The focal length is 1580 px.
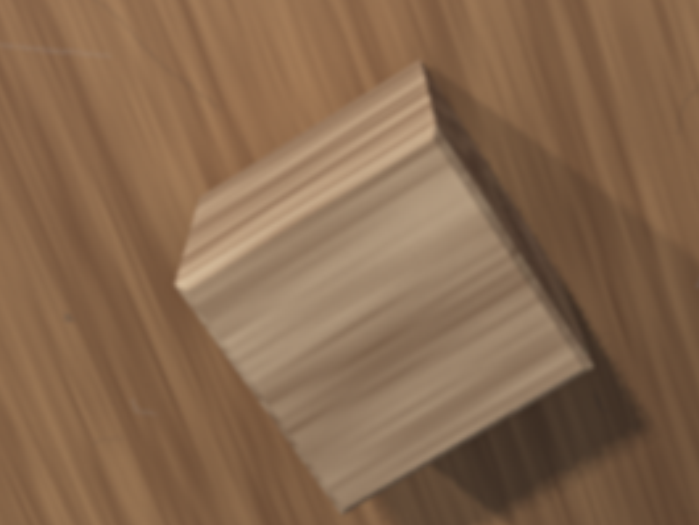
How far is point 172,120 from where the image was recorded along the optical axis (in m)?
0.276

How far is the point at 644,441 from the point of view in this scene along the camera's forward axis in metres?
0.298

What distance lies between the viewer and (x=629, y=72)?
27.4cm

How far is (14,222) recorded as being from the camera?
283 mm

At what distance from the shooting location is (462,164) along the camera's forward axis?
9.21 inches

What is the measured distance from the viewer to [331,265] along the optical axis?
23.7cm

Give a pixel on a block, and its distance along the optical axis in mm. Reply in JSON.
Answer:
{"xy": [381, 291], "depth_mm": 238}

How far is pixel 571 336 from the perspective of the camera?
0.794ft

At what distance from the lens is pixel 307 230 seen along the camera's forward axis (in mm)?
235
